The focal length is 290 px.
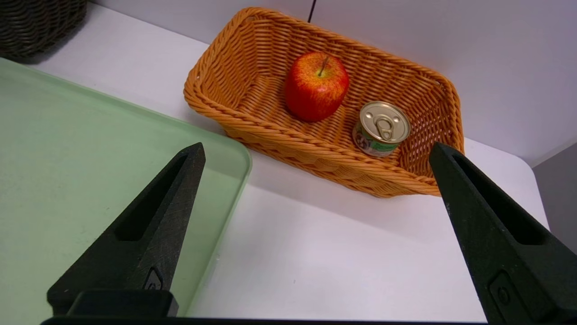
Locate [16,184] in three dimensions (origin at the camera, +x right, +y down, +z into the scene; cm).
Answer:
(-26.4, 1.9, 27.9)

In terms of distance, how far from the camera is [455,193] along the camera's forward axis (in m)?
0.10

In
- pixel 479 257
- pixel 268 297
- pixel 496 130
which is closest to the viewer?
pixel 479 257

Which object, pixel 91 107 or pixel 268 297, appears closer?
pixel 268 297

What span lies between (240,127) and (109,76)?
0.23 m

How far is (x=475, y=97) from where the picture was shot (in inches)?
16.15

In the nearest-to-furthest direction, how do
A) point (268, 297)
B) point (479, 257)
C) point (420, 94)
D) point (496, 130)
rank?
point (479, 257), point (268, 297), point (420, 94), point (496, 130)

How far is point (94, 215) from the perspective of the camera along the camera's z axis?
0.28 meters

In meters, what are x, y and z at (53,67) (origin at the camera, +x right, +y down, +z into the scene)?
(-0.302, -0.124, 0.369)

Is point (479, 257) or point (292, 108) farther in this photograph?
point (292, 108)

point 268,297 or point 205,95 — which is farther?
point 205,95

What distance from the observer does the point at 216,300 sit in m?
0.26

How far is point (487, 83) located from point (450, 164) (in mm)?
372

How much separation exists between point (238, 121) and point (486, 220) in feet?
0.73

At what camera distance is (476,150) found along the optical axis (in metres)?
0.46

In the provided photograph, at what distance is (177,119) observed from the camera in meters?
0.35

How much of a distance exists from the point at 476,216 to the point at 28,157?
0.39 meters

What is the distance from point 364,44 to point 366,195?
0.20 meters

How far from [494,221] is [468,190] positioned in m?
0.01

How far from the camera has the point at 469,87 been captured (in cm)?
40.2

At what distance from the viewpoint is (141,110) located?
1.134ft

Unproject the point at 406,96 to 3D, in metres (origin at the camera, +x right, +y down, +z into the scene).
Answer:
(0.160, -0.094, 0.402)

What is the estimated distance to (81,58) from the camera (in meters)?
0.39
